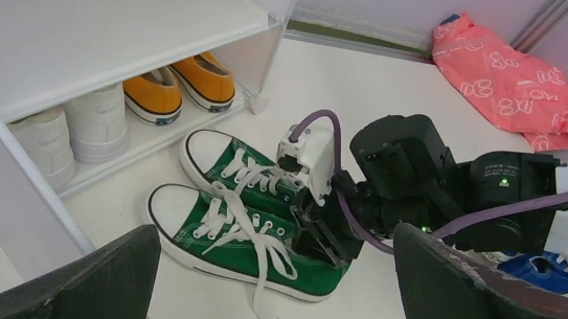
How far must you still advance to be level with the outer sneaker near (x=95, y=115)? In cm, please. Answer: 26.3 cm
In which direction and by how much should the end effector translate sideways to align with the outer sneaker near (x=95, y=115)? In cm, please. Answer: 19.9 cm to the left
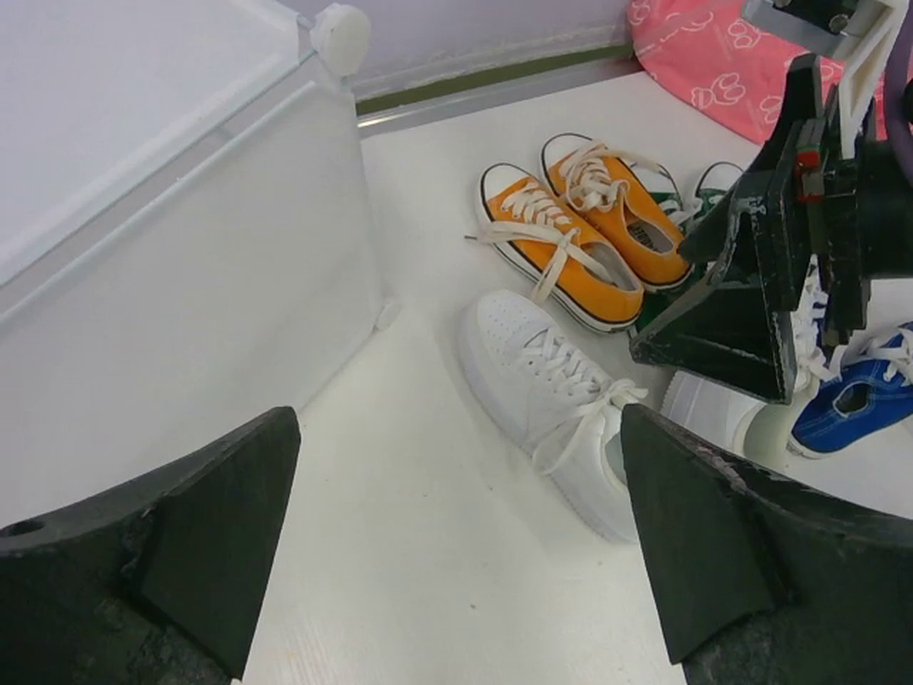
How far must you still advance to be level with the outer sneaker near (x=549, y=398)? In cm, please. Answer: 19.1 cm
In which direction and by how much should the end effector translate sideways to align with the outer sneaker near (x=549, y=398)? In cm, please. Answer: 7.8 cm to the right
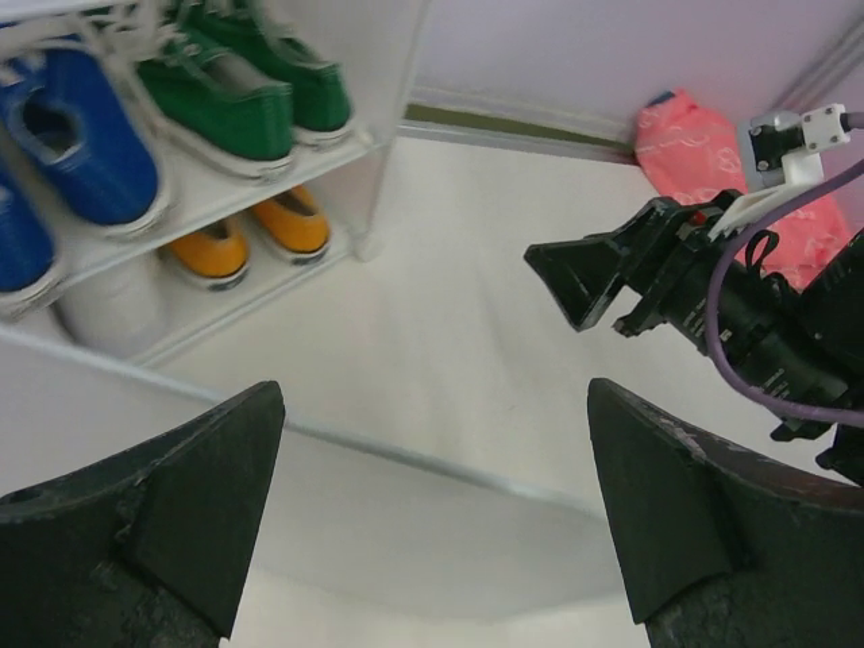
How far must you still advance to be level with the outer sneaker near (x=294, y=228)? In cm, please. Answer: 31.3 cm
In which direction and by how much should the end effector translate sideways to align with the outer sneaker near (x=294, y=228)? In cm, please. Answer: 13.5 cm to the left
